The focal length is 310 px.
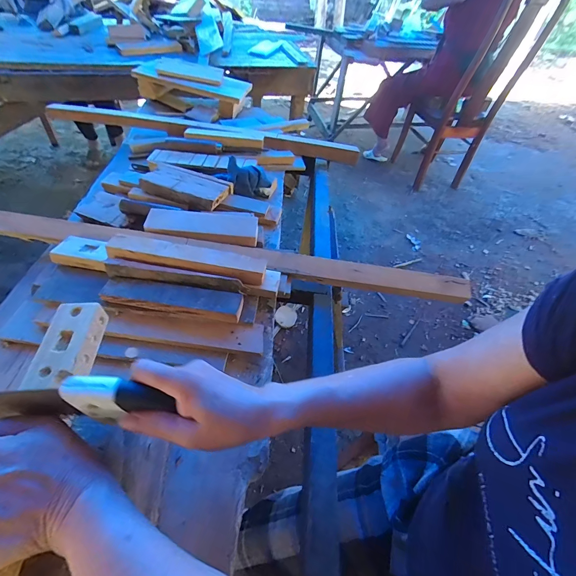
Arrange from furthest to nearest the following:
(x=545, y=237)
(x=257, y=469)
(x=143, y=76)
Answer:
(x=545, y=237), (x=143, y=76), (x=257, y=469)

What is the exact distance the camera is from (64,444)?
10.01 inches

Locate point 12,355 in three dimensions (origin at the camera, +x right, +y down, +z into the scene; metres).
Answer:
(-0.370, 0.091, 0.421)

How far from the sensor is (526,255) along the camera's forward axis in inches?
67.53

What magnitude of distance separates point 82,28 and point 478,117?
2.116m

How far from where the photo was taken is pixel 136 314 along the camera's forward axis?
1.503 ft

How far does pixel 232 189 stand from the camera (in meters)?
0.660

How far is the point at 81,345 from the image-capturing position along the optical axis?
0.329 meters

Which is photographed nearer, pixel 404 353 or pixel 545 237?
pixel 404 353

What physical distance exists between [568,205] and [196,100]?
244.2 cm

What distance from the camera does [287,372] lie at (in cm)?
117.6

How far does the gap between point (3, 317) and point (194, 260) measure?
11.39 inches

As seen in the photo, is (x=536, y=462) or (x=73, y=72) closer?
(x=536, y=462)

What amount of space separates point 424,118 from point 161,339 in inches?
88.77

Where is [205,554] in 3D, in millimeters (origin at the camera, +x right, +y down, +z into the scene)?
(-81, 263, 310)

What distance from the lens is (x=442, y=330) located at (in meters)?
1.349

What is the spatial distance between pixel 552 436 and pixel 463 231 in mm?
1888

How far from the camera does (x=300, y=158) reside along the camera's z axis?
32.54 inches

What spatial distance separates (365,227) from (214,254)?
1425 millimetres

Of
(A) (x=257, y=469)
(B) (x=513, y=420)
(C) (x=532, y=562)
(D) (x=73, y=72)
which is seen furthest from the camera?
(D) (x=73, y=72)

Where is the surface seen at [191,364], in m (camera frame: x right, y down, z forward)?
(-0.088, 0.069, 0.285)

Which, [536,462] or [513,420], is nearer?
[536,462]

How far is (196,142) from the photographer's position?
78.3 cm
